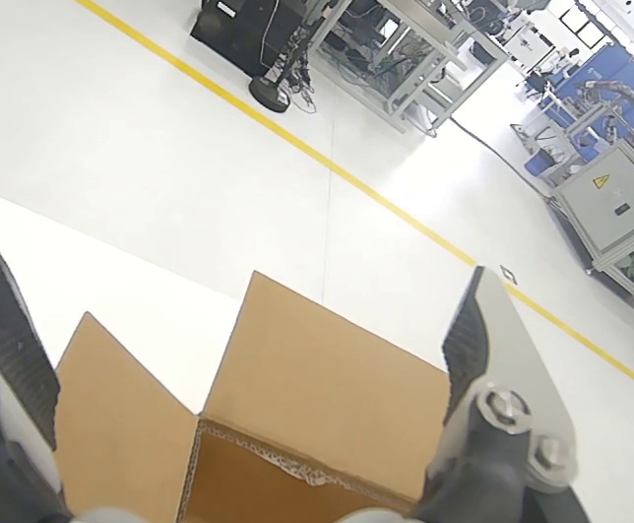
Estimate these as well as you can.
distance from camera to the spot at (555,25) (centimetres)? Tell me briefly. The depth of the spot at (555,25) is 614.9 cm.
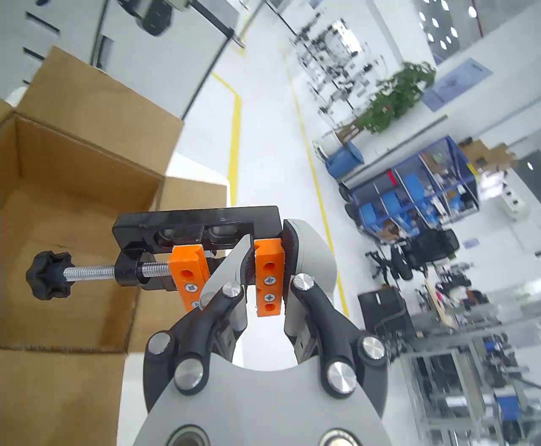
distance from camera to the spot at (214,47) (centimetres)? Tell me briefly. The depth of the spot at (214,47) is 68.2 cm.
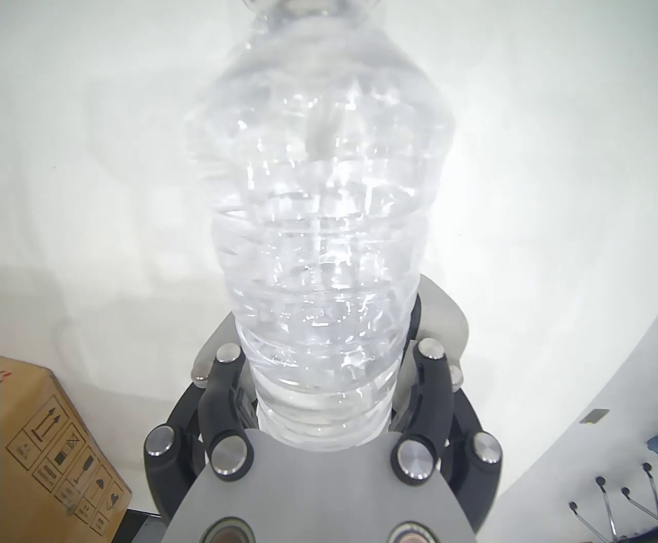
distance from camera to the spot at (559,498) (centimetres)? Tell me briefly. The depth of the spot at (559,498) is 144.4 cm.
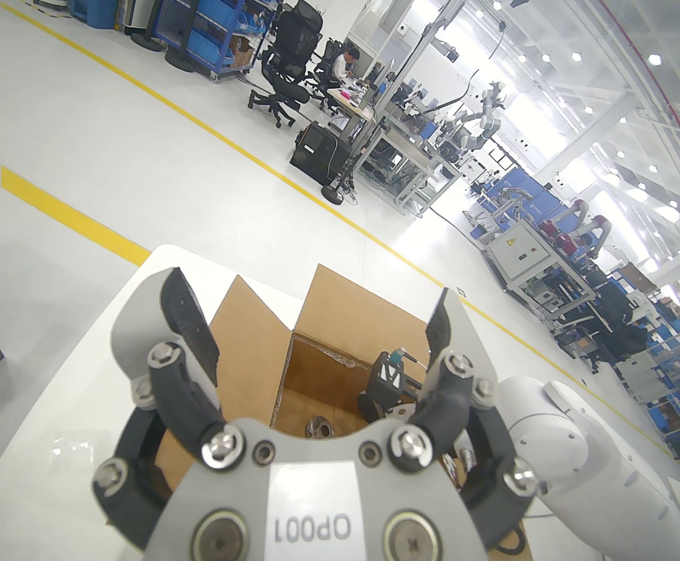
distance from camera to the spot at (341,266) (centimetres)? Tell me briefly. The depth of the spot at (341,266) is 206.7 cm.
